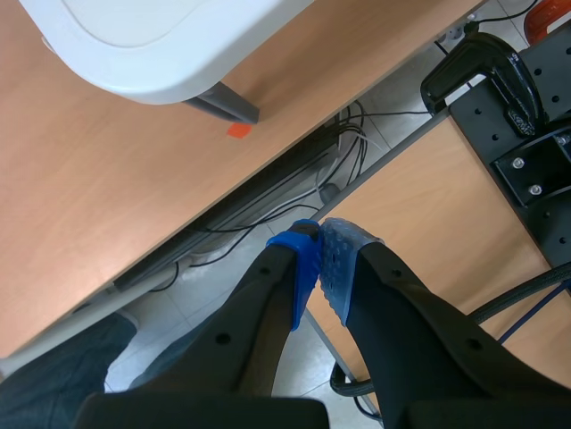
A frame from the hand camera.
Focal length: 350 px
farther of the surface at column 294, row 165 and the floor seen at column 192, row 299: floor seen at column 192, row 299
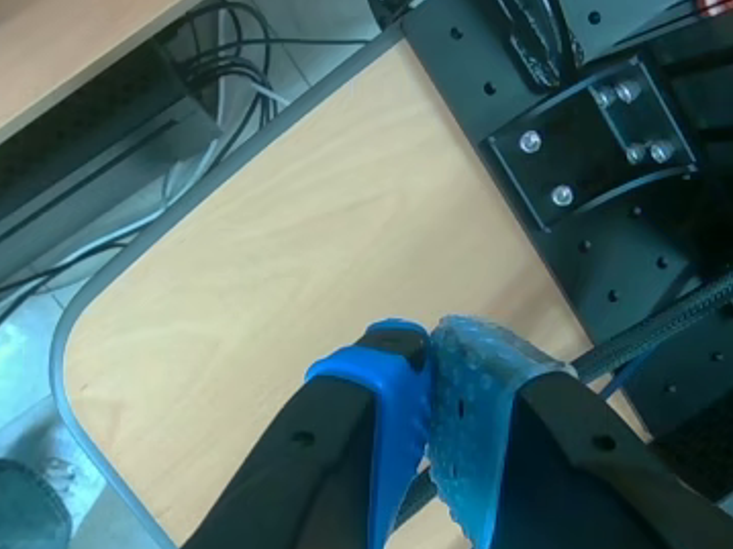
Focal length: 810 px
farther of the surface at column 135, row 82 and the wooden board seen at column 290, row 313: surface at column 135, row 82
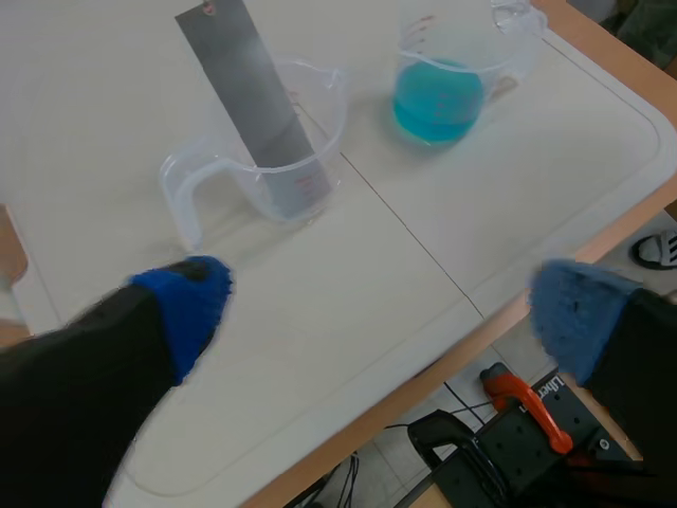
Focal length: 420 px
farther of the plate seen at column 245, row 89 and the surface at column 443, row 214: surface at column 443, row 214
